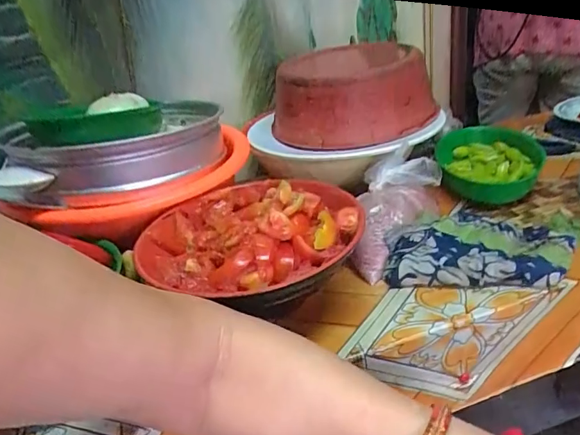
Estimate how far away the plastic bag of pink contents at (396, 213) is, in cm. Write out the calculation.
Endpoints: (438, 166), (351, 260)
Physical size ≈ 13.5 cm
Size in pixels = √((438 − 351)² + (260 − 166)²) = 128 px
Focal length ≈ 460 px
Depth = focal length × physical size / size in pixels = 460 × 13.5 / 128 = 48.5 cm
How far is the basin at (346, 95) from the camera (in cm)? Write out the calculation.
Endpoints: (273, 135), (440, 108)
Physical size ≈ 22.2 cm
Size in pixels = √((440 − 273)² + (135 − 108)²) = 169 px
Depth = focal length × physical size / size in pixels = 460 × 22.2 / 169 = 60.4 cm
